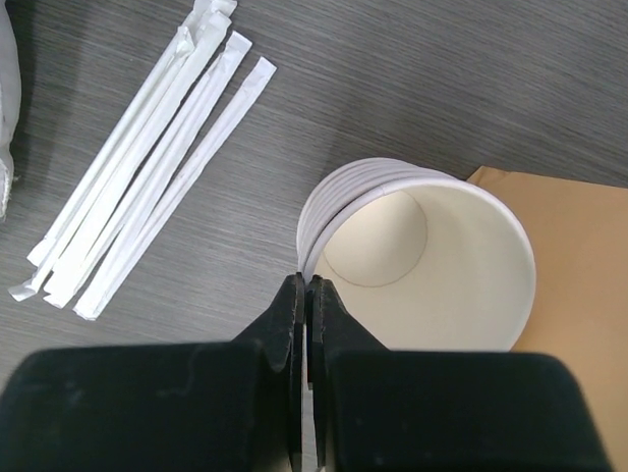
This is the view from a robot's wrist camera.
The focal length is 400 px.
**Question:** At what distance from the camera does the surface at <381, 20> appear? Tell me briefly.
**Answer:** About 276 mm.

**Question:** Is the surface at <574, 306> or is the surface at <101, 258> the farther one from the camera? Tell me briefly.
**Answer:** The surface at <101, 258>, by depth.

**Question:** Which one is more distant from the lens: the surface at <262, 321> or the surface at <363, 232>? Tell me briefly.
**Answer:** The surface at <363, 232>, by depth.

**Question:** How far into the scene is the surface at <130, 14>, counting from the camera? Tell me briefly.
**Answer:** Depth: 264 mm.

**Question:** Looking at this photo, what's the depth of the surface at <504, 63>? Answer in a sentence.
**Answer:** I'd say 288 mm.

